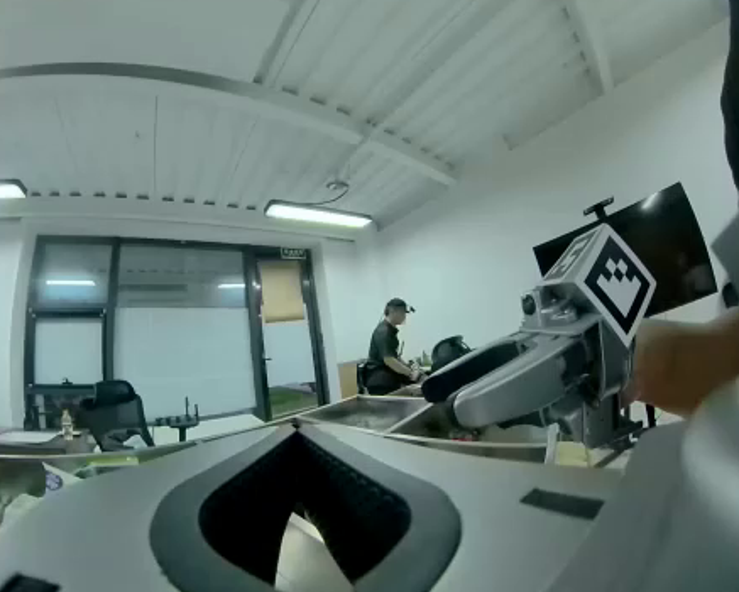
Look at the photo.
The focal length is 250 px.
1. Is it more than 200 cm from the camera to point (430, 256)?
yes
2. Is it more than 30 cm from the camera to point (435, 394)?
no
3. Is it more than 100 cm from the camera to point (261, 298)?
yes
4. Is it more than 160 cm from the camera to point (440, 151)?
yes
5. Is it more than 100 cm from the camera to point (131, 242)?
yes
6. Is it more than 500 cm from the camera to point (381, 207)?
no
